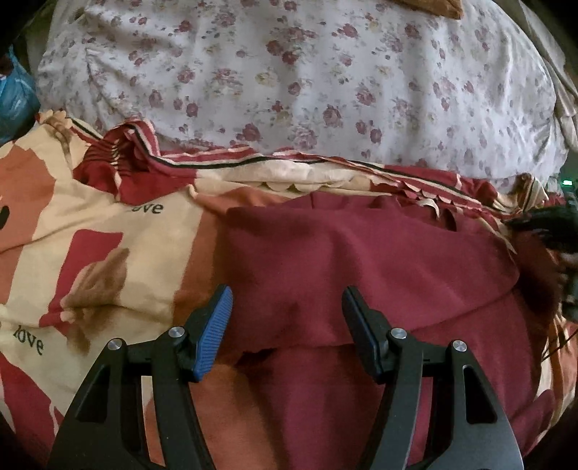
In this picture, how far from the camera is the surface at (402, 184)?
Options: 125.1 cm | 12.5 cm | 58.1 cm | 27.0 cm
27.0 cm
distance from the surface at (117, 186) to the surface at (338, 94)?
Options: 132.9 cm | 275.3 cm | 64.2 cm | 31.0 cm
31.0 cm
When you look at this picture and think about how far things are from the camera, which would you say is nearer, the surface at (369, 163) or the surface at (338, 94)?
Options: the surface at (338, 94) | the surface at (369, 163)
the surface at (338, 94)
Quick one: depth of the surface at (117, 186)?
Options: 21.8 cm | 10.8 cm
21.8 cm
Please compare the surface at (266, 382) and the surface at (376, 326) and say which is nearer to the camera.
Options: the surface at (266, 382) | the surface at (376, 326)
the surface at (376, 326)
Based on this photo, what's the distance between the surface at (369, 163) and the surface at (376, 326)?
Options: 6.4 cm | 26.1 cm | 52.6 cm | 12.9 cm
26.1 cm
